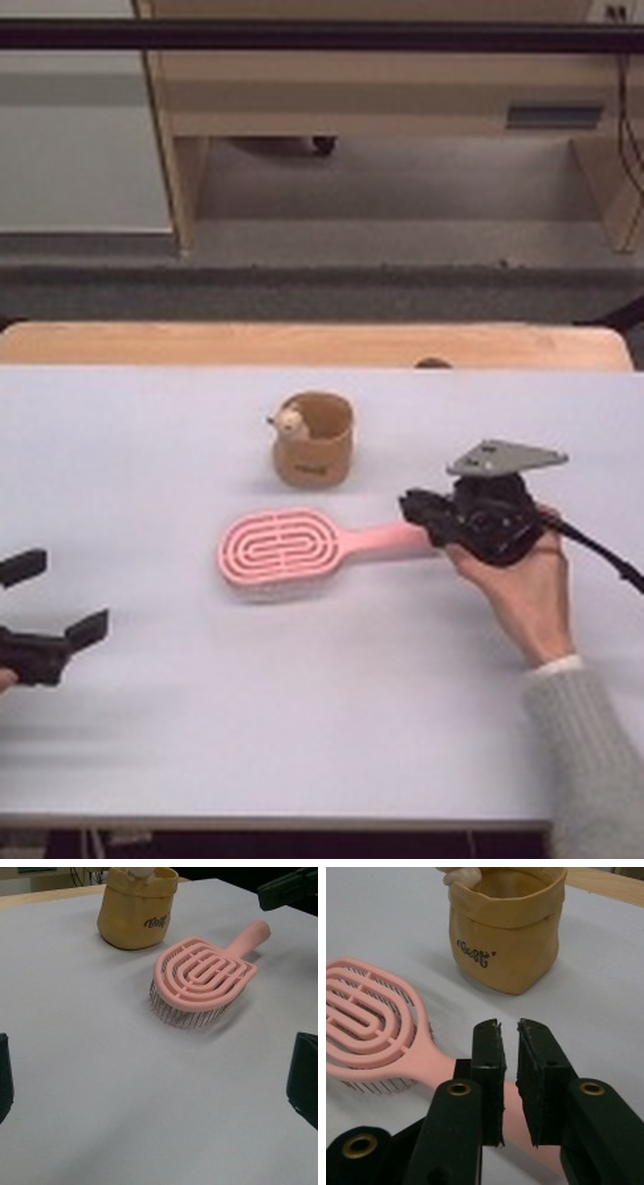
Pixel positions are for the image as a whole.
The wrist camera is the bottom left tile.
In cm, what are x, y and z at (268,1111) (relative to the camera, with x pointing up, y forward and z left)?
(-5.6, 19.8, -7.0)

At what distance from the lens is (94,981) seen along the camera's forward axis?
268mm

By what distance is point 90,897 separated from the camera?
0.440 m

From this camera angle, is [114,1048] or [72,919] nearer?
[114,1048]

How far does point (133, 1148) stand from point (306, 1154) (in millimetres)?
103

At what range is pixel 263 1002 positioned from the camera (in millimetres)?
302

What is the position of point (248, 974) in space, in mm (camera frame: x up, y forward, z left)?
(45, 267, -78)

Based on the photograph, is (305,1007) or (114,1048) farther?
(305,1007)

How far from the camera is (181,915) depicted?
0.452m

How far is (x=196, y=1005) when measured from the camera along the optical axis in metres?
0.228

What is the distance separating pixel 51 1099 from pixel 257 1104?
13.4cm

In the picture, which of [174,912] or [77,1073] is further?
[174,912]

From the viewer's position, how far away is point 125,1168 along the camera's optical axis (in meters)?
0.146

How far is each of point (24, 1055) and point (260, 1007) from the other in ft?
0.724

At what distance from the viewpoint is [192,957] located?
26.8 centimetres

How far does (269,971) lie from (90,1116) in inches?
11.28

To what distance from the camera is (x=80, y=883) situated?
1.571 metres
